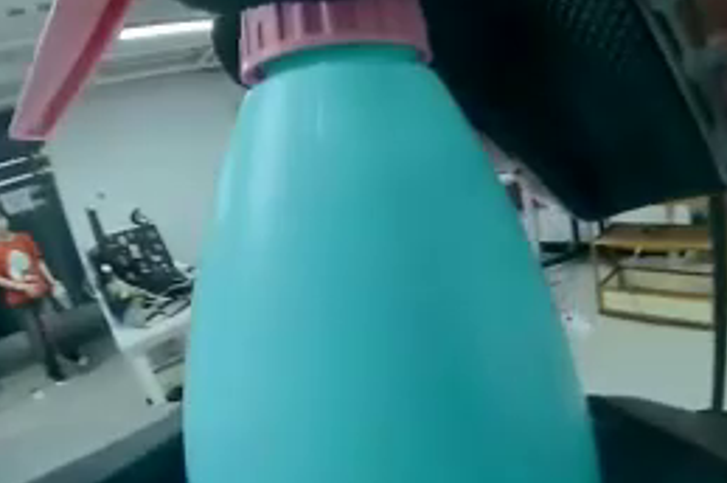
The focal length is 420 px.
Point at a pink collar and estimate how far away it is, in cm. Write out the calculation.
Position in the image: (329, 32)
Opposite edges: (236, 47), (425, 21)
Size in pixels = √((425 − 236)² + (47 − 21)²) = 191 px
Actual size ≈ 4.0 cm
Depth = focal length × actual size / size in pixels = 420 × 4.0 / 191 = 8.8 cm
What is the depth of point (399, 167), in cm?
7.6
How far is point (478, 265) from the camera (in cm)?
7.4
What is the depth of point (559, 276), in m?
3.17
